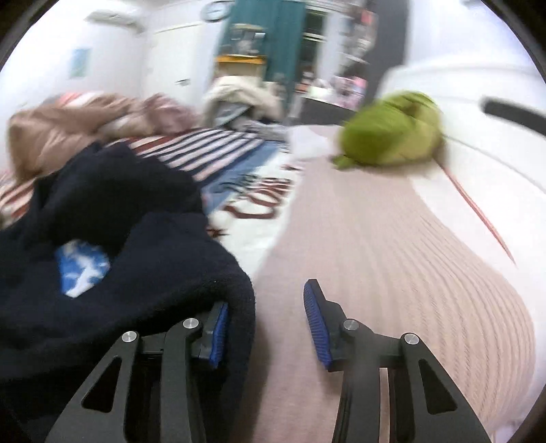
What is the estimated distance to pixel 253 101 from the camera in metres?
1.51

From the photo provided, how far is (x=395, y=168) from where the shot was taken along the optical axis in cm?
44.1

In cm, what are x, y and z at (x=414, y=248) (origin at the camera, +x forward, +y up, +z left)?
(20.9, -2.0, -17.5)

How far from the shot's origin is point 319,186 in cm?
38.3

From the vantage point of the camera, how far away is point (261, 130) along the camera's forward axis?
3.479 ft

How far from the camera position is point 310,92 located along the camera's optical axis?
5.205 feet

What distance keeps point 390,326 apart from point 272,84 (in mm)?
2817

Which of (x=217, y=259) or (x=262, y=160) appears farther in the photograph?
(x=262, y=160)

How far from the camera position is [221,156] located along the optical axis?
2.244 ft

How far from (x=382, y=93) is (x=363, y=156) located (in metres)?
0.91

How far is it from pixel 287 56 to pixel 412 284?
2943 mm

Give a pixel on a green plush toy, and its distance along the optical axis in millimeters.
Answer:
(389, 135), 378 millimeters

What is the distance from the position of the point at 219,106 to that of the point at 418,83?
147.3 cm

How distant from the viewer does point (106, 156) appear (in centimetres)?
21.7

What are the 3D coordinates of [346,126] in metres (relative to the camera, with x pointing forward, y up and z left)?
(0.463, 0.268, -0.200)

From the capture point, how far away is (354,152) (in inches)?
17.63

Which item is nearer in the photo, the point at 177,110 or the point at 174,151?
the point at 174,151

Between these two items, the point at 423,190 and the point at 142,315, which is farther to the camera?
the point at 423,190
